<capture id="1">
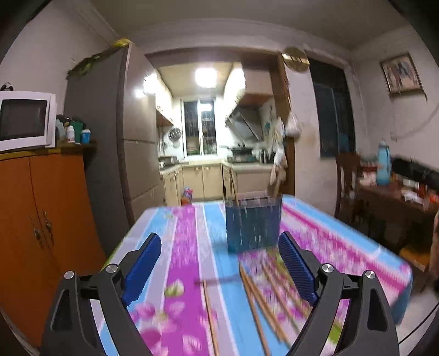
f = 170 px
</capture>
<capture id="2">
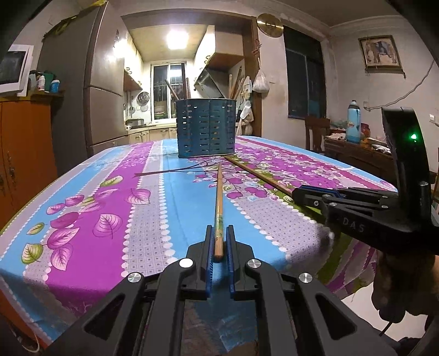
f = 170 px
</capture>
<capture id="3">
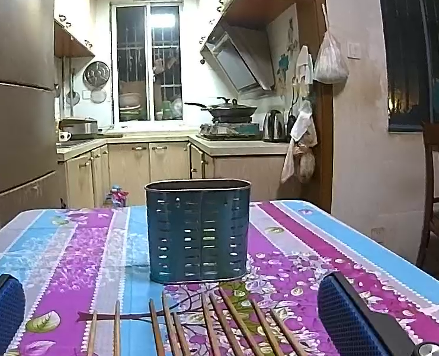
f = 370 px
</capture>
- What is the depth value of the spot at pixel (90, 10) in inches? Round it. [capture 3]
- 126 inches
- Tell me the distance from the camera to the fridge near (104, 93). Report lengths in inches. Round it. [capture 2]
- 30 inches
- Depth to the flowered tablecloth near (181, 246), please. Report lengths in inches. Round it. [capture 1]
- 18 inches
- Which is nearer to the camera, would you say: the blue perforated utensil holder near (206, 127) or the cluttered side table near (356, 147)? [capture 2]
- the blue perforated utensil holder
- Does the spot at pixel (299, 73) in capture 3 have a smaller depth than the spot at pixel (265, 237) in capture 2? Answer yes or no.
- no
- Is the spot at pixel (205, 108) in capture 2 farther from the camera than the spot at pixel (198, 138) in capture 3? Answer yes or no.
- no
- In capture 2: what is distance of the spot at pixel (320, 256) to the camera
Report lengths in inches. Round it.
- 5 inches
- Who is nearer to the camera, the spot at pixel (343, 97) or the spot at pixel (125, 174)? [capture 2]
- the spot at pixel (125, 174)
